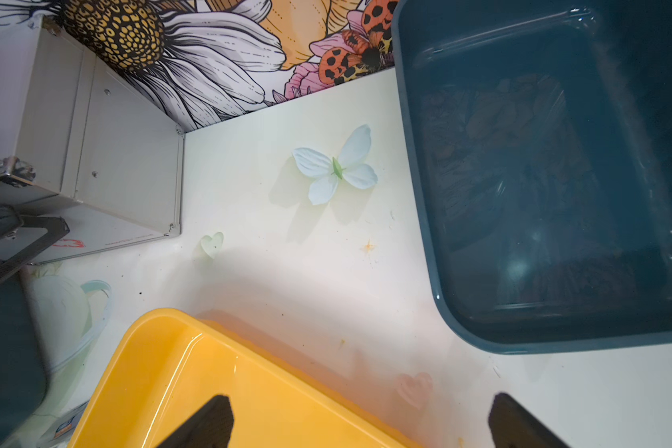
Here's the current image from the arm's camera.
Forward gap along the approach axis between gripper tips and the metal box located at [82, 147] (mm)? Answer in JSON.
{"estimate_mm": 205}
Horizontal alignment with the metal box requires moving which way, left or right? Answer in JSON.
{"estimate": "left"}
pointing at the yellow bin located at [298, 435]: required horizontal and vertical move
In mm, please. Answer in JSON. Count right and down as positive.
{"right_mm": -65, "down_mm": 198}
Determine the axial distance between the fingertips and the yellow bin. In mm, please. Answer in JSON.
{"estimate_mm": 107}
